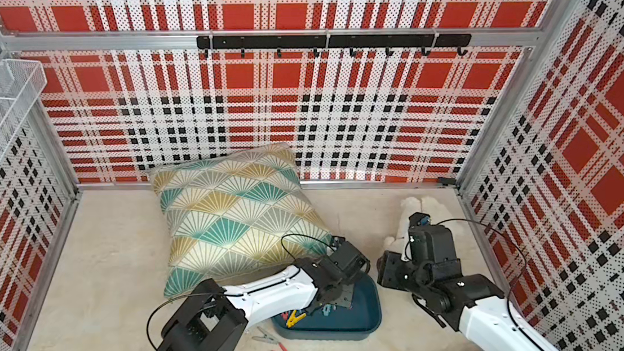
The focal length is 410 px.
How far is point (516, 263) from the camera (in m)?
1.045
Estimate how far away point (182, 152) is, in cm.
122.2
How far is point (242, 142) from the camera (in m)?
1.201
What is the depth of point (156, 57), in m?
0.967
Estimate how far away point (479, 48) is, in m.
0.958
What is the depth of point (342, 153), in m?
1.229
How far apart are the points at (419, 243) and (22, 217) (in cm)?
92.7
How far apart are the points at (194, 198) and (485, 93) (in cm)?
78.8
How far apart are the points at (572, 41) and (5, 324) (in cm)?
138.6
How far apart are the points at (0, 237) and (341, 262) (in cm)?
76.1
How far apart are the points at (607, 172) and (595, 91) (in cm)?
16.5
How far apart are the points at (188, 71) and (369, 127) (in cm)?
51.4
